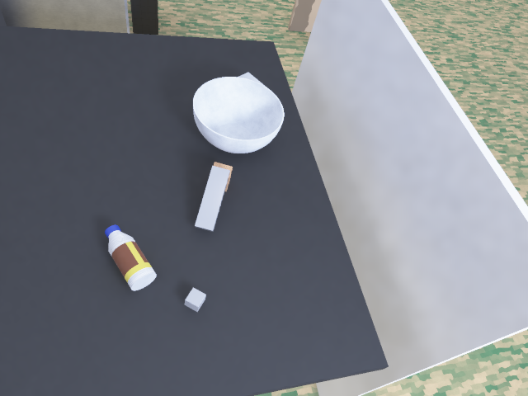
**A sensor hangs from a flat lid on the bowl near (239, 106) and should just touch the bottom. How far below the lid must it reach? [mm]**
approximately 108 mm

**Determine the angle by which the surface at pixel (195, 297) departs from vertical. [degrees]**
approximately 90 degrees

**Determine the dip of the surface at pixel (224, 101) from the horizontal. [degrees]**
approximately 55 degrees

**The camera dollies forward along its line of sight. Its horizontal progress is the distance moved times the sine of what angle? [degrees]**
approximately 37 degrees

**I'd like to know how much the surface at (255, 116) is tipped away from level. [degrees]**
approximately 47 degrees

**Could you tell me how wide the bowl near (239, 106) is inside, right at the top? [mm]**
approximately 225 mm

